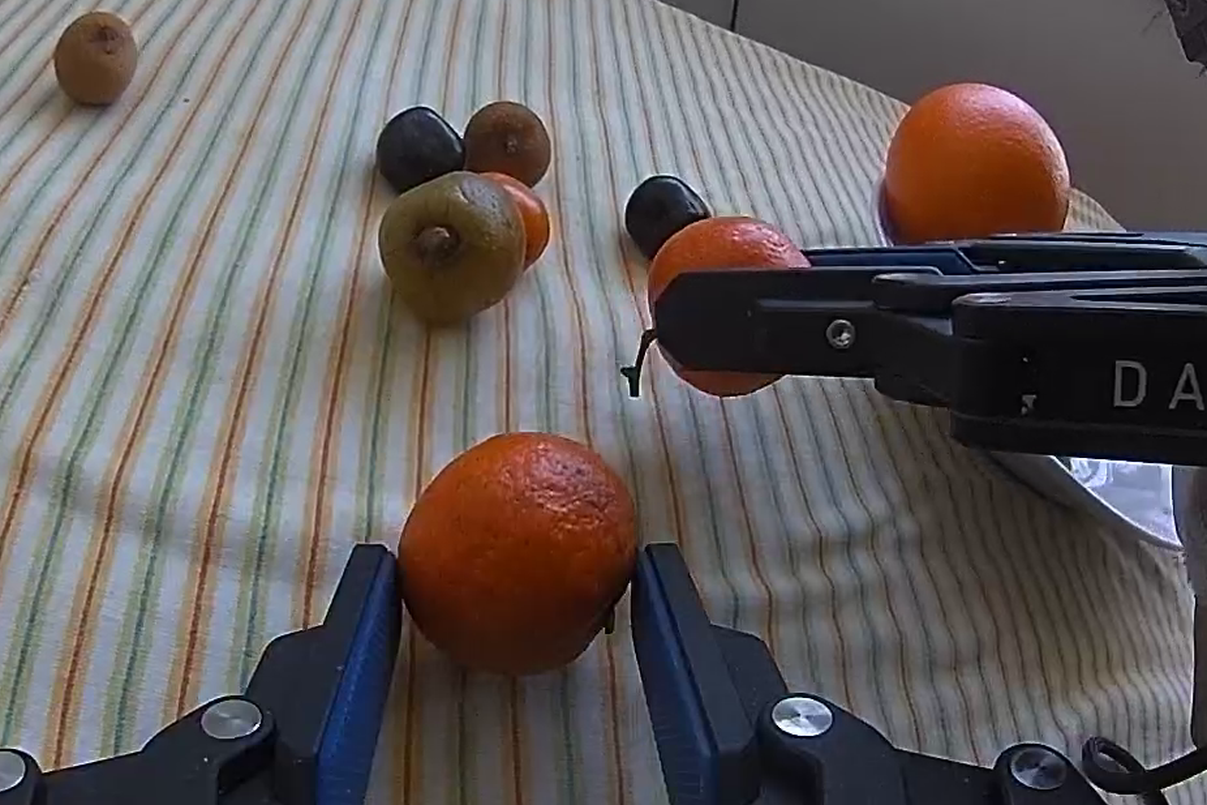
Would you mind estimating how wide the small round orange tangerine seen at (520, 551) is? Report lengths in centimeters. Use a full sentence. The small round orange tangerine seen at (520, 551) measures 3.8 centimeters across.
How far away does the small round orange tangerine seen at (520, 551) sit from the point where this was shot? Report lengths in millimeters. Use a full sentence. The distance from the camera to the small round orange tangerine seen at (520, 551) is 109 millimeters.
